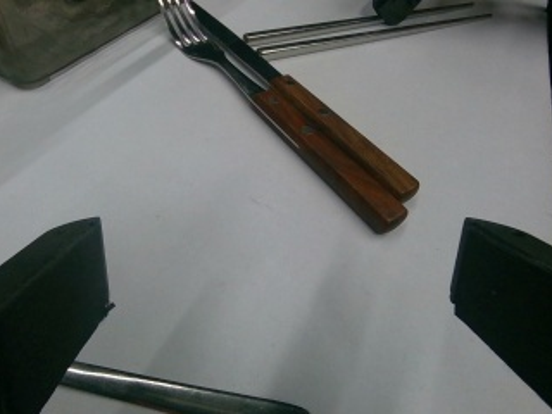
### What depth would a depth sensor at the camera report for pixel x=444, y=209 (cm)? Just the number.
18.7

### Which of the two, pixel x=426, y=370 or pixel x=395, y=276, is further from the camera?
pixel x=395, y=276

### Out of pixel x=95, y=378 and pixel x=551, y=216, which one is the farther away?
pixel x=551, y=216

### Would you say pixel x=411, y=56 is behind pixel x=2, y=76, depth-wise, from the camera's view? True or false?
True

